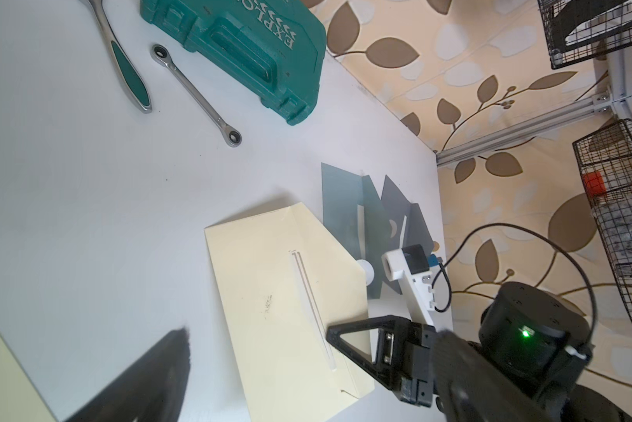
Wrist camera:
1. If the hand keeps moving straight where it points, how far until the fingertips are level with the cream envelope at <290, 280>?
[A] 17.7 cm
[B] 27.4 cm
[C] 42.4 cm
A
2. Do I correct left or right to get aligned with the cream envelope at <290, 280>?
[A] left
[B] right
A
